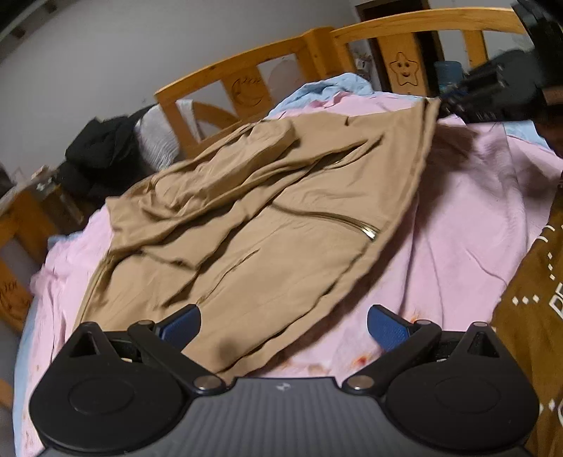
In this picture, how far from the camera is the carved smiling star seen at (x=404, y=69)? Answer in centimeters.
52.7 centimeters.
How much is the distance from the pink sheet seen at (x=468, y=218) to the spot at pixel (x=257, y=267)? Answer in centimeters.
19.8 centimeters.
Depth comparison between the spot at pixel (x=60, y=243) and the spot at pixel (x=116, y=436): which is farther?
The spot at pixel (x=60, y=243).
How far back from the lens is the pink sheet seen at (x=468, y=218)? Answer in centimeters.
19.6 centimeters.
